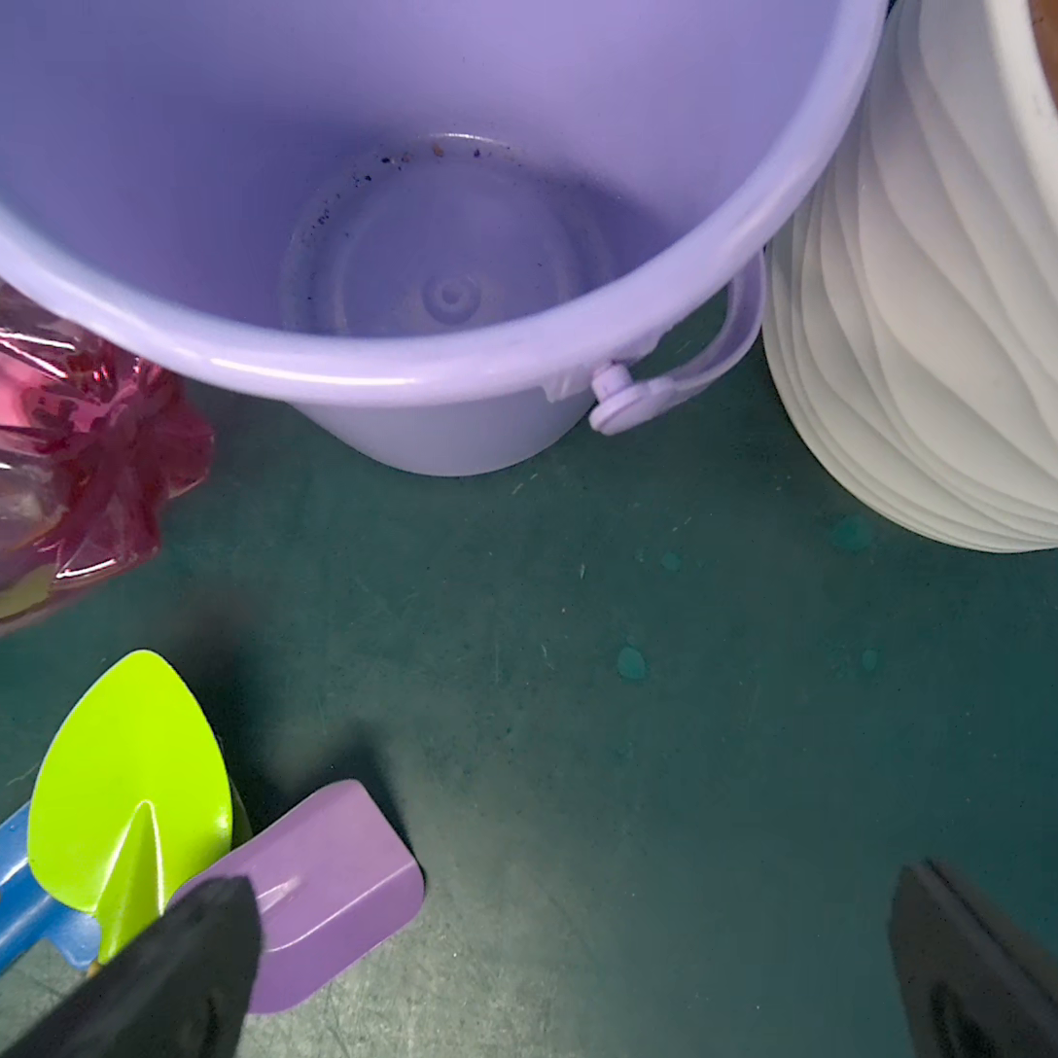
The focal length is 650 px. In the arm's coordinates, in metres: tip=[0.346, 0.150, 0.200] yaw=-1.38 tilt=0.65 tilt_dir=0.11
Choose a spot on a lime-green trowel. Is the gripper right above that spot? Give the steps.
Lime-green trowel: pixel (131, 816)
Spot straight below the gripper: (530, 766)
Offset right in the image: about -0.155 m
Offset up in the image: about -0.016 m
Image right, in the arm's axes = (cos(yaw), sin(yaw)) = (cos(-1.38), sin(-1.38)) = (0.190, -0.982)
Image up, in the arm's axes = (-sin(yaw), cos(yaw)) = (0.982, 0.190)
Move = offset right * image right + offset up * image up = -0.155 * (0.190, -0.982) + (-0.016) * (0.982, 0.190) = (-0.045, 0.149) m
Target = tip + move = (0.346, 0.150) + (-0.045, 0.149) = (0.301, 0.299) m
Distance to move = sqrt((-0.045)^2 + 0.149^2) = 0.156 m
Lined up (within 0.02 m)? 0.156 >= 0.02, so no
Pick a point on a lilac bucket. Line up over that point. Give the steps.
Lilac bucket: pixel (391, 212)
Spot straight below the gripper: (530, 766)
Offset right in the image: about -0.068 m
Offset up in the image: about 0.234 m
Image right, in the arm's axes = (cos(yaw), sin(yaw)) = (cos(-1.38), sin(-1.38)) = (0.190, -0.982)
Image up, in the arm's axes = (-sin(yaw), cos(yaw)) = (0.982, 0.190)
Move = offset right * image right + offset up * image up = -0.068 * (0.190, -0.982) + 0.234 * (0.982, 0.190) = (0.217, 0.111) m
Target = tip + move = (0.346, 0.150) + (0.217, 0.111) = (0.563, 0.261) m
Distance to move = sqrt(0.217^2 + 0.111^2) = 0.244 m
Already lined up (within 0.02 m)? 0.244 >= 0.02, so no
